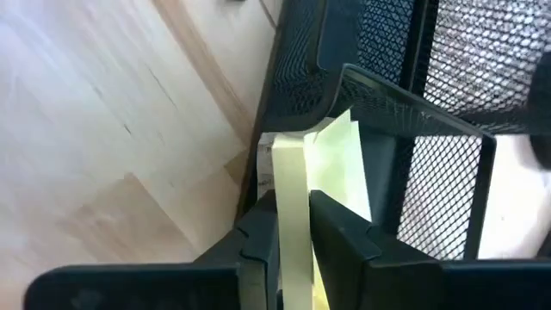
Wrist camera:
Can you tell me which is farther away, the surface at (295,201) or the organizer at pixel (413,164)?
=> organizer at pixel (413,164)
Can you tell me which is farther away, the surface at (111,213) or the surface at (344,214)?
=> surface at (111,213)
Can you tell me which is farther away, the surface at (409,18) or the surface at (90,101)?
=> surface at (409,18)
